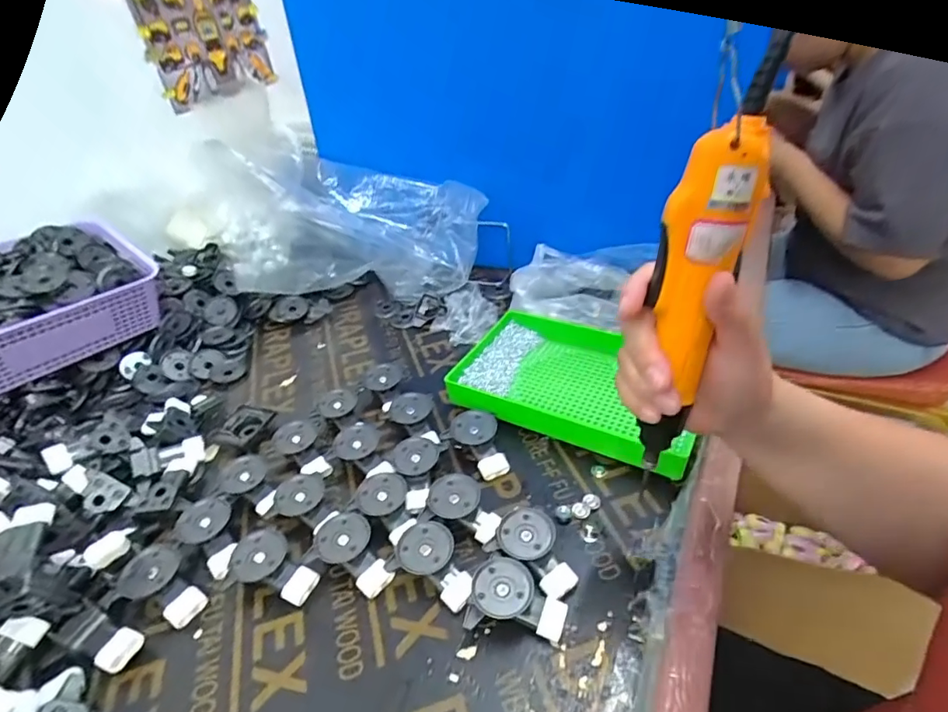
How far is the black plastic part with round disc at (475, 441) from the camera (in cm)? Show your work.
Endpoints: (458, 413), (507, 474)
Actual span ~ 7.4 cm
Apparent span = sqrt((507 - 458)**2 + (474 - 413)**2) = 78 px
Focal length ~ 510 px
Depth = focal length * actual span / apparent span = 510 * 7.4 / 78 = 48.4 cm
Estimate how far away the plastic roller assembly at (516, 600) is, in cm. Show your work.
Endpoints: (470, 592), (568, 609)
Actual span ~ 7.0 cm
Apparent span = sqrt((568 - 470)**2 + (609 - 592)**2) = 99 px
Depth = focal length * actual span / apparent span = 510 * 7.0 / 99 = 36.1 cm
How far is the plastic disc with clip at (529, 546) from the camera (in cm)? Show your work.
Endpoints: (505, 515), (576, 585)
Actual span ~ 7.7 cm
Apparent span = sqrt((576 - 505)**2 + (585 - 515)**2) = 100 px
Depth = focal length * actual span / apparent span = 510 * 7.7 / 100 = 39.3 cm
